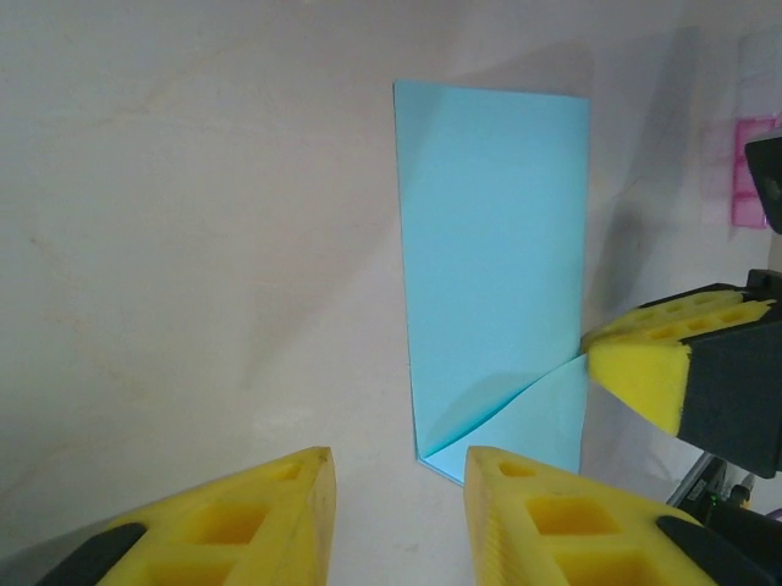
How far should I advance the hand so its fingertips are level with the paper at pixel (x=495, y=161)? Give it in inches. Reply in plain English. Ignoring sideways offset, the paper at pixel (x=495, y=161) is ahead of the fingertips along the gripper's axis by 3.1 inches.
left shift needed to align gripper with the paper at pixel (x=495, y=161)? Nope.
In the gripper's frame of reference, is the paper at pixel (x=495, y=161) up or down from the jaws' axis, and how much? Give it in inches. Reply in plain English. The gripper's vertical error to the paper at pixel (x=495, y=161), expressed in its own frame, is 1.8 inches up.
